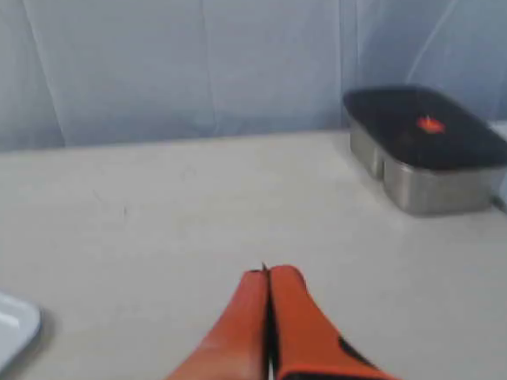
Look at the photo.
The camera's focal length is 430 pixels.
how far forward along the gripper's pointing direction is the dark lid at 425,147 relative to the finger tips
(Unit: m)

roughly 0.371 m

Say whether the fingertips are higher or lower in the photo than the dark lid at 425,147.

lower

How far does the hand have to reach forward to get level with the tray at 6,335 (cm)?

roughly 18.7 cm

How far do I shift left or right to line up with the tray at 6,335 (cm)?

left: 21.0 cm

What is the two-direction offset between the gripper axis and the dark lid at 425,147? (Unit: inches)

right: 7.2 in, down: 2.2 in

